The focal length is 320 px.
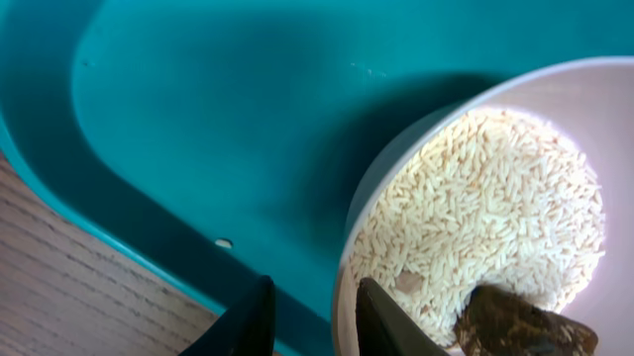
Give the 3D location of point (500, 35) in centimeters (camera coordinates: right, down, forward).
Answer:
(6.7, -5.1, 11.4)

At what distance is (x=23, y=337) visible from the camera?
13.1 centimetres

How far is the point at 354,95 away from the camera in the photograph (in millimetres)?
114

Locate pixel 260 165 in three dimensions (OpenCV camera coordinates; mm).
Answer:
(-20, -4, 119)

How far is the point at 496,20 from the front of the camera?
0.371ft

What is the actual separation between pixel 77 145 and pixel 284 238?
7.9 centimetres

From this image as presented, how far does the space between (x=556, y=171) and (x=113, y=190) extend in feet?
0.521

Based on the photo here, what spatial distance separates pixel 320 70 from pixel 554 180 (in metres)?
0.094

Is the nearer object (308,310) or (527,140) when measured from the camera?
(527,140)

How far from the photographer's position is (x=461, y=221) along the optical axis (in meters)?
0.114

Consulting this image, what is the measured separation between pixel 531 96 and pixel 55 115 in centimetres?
15.7

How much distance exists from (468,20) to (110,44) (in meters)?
0.121

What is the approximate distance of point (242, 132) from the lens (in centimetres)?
11.5

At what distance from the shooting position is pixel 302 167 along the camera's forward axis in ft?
0.394

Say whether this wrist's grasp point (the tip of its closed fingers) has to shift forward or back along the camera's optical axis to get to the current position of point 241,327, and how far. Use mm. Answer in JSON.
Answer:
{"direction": "back", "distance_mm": 31}

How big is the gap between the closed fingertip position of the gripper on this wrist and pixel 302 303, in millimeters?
44

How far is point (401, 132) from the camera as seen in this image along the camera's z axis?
0.118 m

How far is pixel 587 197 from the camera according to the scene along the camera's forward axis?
0.119 m

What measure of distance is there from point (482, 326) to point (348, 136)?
8.3 centimetres

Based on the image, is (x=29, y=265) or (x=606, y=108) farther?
(x=29, y=265)

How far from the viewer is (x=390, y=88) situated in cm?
11.5

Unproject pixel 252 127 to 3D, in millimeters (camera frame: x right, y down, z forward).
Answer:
(-22, -18, 115)

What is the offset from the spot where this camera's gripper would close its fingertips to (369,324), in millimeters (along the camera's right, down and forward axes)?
(13, 1, -18)

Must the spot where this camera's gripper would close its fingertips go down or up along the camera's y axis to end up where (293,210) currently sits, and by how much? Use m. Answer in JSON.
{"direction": "up", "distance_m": 0.022}
